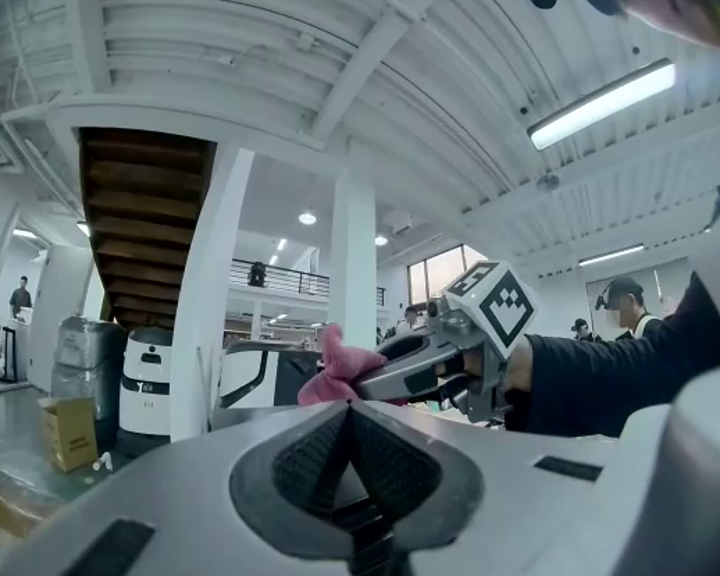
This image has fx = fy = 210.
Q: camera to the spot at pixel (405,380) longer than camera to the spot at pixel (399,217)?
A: no
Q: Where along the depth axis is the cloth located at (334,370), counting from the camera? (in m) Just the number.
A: 0.174
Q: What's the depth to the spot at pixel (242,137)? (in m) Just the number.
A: 1.172
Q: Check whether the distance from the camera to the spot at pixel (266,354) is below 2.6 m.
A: yes
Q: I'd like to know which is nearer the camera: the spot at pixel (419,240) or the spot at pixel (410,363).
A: spot at pixel (410,363)
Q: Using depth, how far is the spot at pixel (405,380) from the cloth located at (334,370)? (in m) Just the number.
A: 0.064
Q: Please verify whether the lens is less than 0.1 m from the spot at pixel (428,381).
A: no
